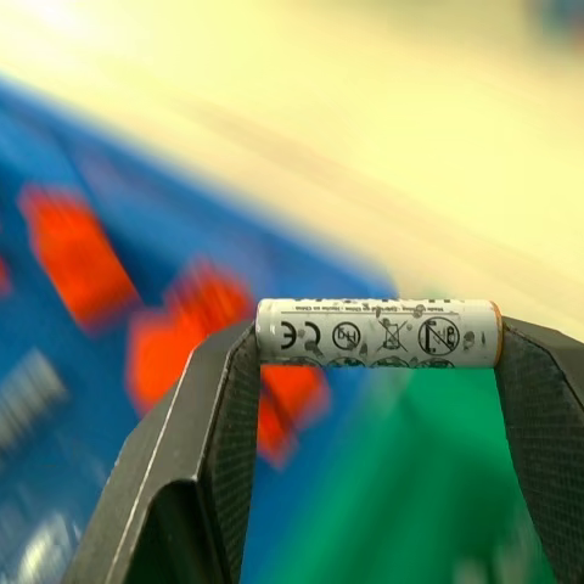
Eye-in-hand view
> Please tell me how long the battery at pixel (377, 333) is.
4.7 cm, roughly.
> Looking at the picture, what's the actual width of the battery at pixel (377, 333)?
I'd say 1.3 cm.
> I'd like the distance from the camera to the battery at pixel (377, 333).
It's 9.2 cm away.
